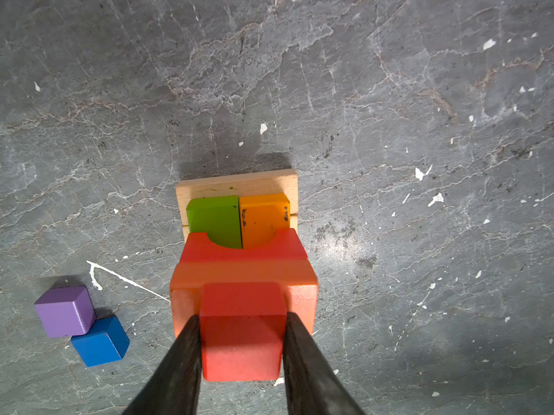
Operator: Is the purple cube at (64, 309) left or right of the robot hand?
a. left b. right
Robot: a
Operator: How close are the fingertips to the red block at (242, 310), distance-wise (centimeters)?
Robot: 2.0 cm.
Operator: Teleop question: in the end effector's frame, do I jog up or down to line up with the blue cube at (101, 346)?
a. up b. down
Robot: b
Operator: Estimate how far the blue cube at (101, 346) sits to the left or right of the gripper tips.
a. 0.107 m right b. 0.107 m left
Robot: b
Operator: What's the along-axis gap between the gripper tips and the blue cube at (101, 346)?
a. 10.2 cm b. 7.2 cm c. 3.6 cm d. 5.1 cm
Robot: d
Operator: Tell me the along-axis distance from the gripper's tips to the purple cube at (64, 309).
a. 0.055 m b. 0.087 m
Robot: a
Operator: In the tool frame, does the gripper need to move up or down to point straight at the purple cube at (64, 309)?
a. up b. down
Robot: b
